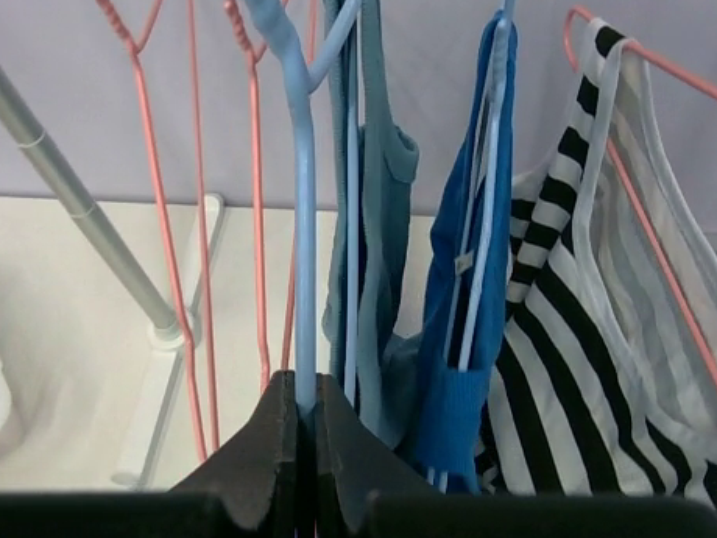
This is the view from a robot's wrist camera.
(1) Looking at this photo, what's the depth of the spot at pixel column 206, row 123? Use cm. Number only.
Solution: 65.9
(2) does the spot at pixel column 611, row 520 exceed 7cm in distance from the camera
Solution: no
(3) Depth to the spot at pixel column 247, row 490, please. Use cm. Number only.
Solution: 7.6
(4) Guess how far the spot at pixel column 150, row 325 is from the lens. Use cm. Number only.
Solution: 67.2
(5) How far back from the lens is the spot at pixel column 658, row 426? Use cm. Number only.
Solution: 37.1
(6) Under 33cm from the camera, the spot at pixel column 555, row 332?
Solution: no
